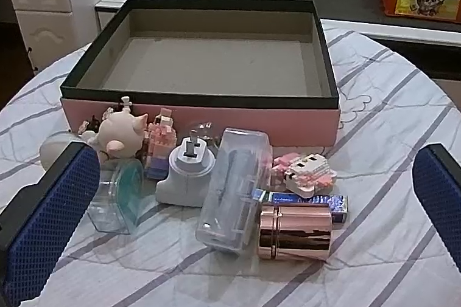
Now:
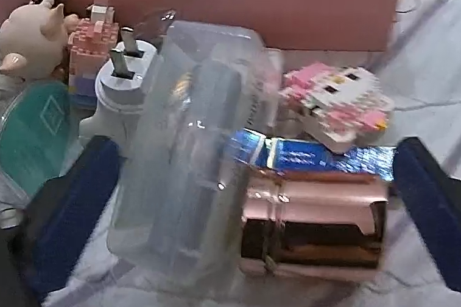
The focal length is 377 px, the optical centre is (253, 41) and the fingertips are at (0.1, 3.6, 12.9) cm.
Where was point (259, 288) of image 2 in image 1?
[266, 267]
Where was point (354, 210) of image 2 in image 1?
[320, 220]
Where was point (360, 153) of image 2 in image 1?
[317, 198]
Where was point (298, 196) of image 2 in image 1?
[288, 213]
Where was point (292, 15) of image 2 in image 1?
[276, 126]
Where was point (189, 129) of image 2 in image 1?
[232, 182]
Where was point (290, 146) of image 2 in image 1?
[279, 195]
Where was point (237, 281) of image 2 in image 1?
[254, 264]
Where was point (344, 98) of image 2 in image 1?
[308, 169]
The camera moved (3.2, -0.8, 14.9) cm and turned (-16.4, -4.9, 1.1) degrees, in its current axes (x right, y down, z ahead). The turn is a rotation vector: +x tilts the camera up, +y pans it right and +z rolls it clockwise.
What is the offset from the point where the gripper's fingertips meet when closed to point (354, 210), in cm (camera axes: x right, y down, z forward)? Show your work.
Same point in image 1: (320, 220)
Lens distortion: too large to triangulate
Depth ~ 11.7 cm
Right of the camera ~ 3.5 cm
Down from the camera ~ 5.8 cm
From the fingertips = (right, down, depth) - fingertips = (3.5, 5.8, 11.7) - (0.1, 3.6, 12.9) = (3.4, 2.2, -1.2) cm
Would closing now pinch that exact spot? maybe
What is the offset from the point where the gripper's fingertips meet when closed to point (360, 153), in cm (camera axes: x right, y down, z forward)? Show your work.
Same point in image 1: (317, 198)
Lens distortion: too large to triangulate
Depth ~ 16.1 cm
Right of the camera ~ 4.8 cm
Down from the camera ~ 5.1 cm
From the fingertips = (right, down, depth) - fingertips = (4.8, 5.1, 16.1) - (0.1, 3.6, 12.9) = (4.7, 1.5, 3.2) cm
Would closing now pinch that exact spot? no
